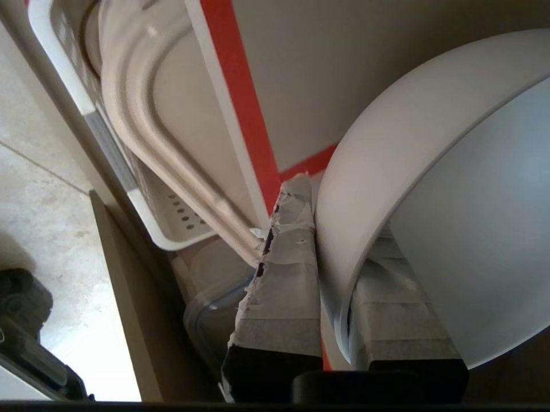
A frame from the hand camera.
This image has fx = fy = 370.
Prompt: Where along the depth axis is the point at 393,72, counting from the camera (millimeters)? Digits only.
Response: 158

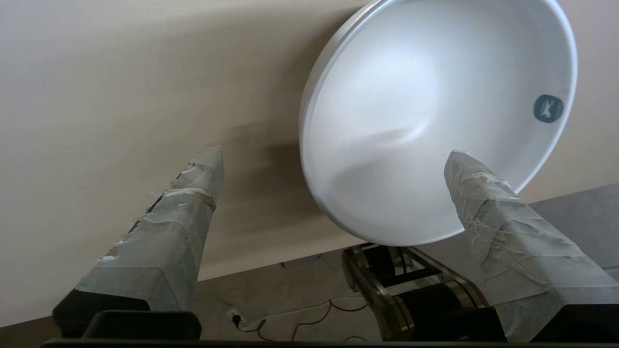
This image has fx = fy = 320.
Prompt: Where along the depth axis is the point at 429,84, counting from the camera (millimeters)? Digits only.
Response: 170

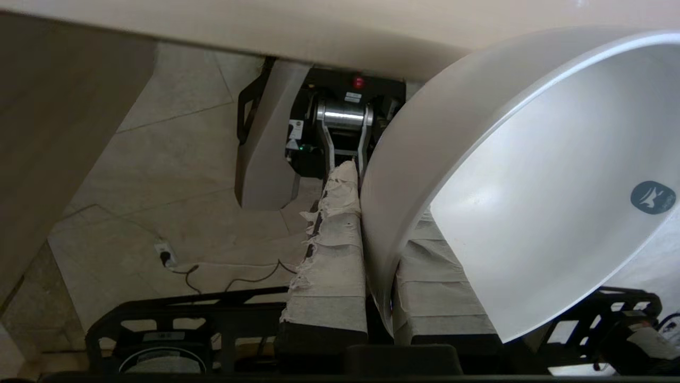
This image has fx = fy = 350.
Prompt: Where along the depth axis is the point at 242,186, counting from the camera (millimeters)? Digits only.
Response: 1024

